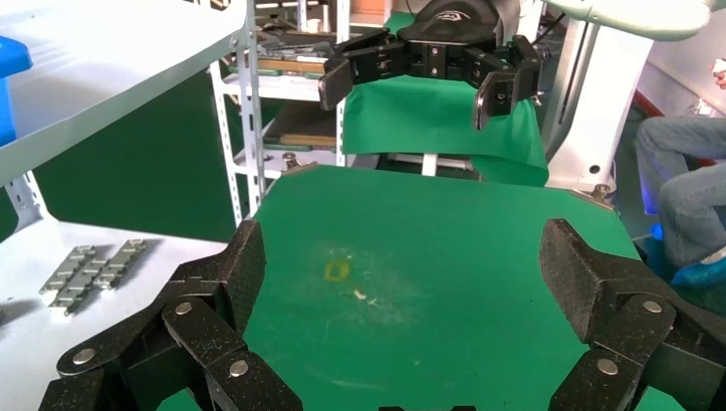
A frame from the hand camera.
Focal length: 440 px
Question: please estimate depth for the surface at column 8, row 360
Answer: approximately 22.5 inches

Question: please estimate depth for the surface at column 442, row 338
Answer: approximately 19.8 inches

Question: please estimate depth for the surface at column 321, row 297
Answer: approximately 21.5 inches

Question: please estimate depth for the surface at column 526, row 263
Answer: approximately 24.1 inches

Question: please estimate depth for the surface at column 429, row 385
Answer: approximately 17.8 inches

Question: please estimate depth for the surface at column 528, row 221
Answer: approximately 27.3 inches

